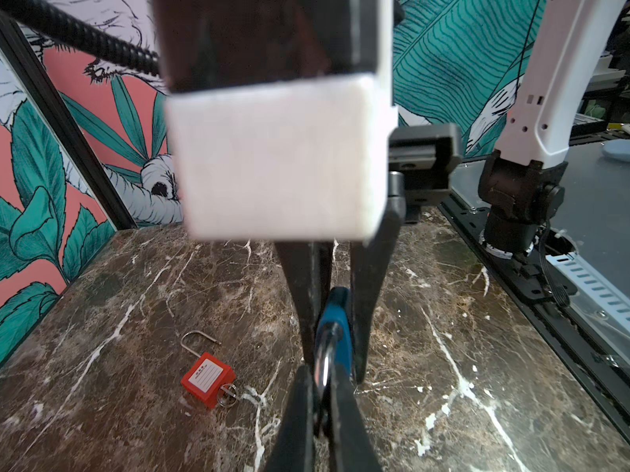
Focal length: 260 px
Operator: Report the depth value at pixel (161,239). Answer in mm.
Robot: About 577 millimetres from the camera.
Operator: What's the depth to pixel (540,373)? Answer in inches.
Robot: About 11.1 inches.
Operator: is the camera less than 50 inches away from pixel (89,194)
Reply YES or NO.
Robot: YES
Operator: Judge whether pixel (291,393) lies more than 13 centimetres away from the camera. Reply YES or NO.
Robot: NO
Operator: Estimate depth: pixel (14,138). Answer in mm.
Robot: The camera is 476 millimetres from pixel (14,138).
